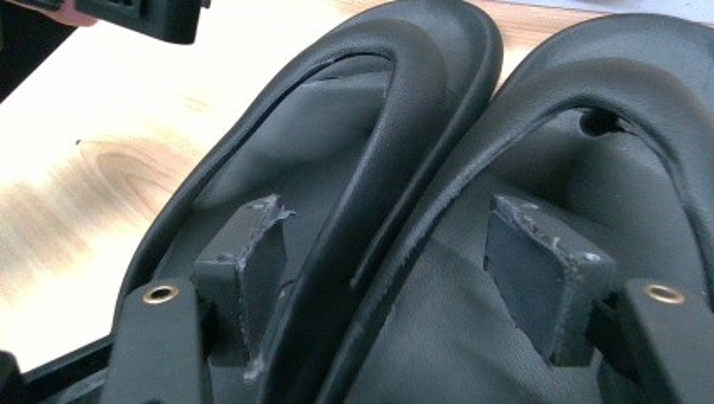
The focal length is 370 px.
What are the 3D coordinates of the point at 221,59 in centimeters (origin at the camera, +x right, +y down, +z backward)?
(-9.8, -10.3, -26.5)

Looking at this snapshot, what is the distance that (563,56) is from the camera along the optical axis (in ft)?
0.53

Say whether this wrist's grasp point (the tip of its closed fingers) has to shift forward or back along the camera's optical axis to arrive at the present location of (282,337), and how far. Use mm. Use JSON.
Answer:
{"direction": "back", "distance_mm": 20}

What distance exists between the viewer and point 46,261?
0.734 ft

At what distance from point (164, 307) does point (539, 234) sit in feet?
0.25

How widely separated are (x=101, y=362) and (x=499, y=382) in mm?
121

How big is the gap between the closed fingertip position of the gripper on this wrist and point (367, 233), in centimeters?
0.8

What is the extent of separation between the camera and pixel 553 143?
0.16 m

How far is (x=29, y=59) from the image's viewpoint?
1.153ft

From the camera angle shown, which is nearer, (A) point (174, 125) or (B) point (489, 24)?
(B) point (489, 24)

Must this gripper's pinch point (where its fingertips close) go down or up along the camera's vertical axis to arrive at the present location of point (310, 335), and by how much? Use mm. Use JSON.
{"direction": "down", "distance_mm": 31}

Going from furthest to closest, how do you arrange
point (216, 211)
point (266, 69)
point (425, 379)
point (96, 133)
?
point (96, 133)
point (266, 69)
point (216, 211)
point (425, 379)

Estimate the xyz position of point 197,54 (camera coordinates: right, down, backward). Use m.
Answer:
(-0.120, -0.112, -0.276)

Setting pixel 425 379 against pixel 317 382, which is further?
pixel 425 379

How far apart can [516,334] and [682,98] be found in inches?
3.46

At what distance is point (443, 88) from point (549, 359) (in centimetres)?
9.3

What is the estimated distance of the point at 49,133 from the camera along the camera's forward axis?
0.941ft

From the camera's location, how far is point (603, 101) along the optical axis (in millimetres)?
104

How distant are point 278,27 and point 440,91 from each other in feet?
0.59

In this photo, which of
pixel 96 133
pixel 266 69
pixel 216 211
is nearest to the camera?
pixel 216 211

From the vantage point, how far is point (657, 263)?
118 mm

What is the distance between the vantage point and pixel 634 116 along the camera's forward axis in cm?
10.1

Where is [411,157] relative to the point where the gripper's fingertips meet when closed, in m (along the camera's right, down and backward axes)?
(0.010, -0.021, -0.009)

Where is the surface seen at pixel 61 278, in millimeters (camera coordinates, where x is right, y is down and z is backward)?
(-174, 45, -214)

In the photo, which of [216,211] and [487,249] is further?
[216,211]

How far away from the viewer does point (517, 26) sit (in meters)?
0.20

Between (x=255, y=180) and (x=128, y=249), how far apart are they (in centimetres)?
9.4
